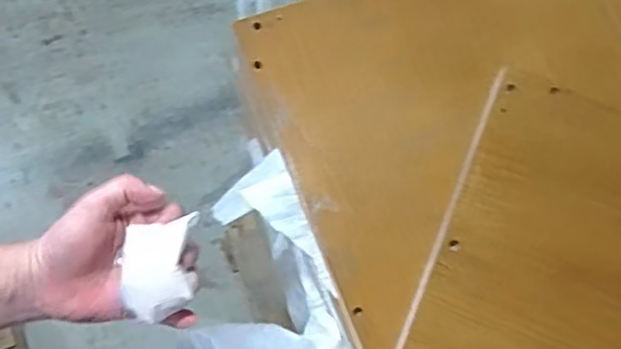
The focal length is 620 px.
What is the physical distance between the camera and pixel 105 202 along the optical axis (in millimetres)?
423

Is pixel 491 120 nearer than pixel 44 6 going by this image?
Yes

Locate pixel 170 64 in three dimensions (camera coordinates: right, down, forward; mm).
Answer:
(-313, -247, 1382)

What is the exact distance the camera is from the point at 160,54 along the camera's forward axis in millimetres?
1391

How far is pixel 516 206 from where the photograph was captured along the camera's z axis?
594 millimetres

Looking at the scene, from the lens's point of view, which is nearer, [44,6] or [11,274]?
[11,274]

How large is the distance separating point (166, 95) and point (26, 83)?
0.997 ft

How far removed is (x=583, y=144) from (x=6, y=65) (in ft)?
3.975

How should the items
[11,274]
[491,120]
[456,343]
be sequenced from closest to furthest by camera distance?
[11,274] → [456,343] → [491,120]

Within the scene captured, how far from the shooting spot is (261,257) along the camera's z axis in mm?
1165

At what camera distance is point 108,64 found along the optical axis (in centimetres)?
137.2

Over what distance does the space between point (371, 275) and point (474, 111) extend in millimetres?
199

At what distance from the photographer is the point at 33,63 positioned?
135.8 centimetres

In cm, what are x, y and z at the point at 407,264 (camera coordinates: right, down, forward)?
(9.6, 8.9, 60.9)

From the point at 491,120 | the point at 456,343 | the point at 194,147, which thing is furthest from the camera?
the point at 194,147

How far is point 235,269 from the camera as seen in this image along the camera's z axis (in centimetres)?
120.1

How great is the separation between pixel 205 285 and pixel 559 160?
2.736 feet

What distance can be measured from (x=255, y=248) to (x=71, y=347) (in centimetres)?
41.8

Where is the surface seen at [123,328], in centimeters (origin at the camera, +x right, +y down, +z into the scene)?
(-37.1, 30.6, 122.7)

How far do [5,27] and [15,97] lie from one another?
17.0cm

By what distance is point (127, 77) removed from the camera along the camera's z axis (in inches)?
53.63

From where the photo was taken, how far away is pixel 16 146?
132.6 cm

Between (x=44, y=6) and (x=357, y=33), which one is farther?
(x=44, y=6)
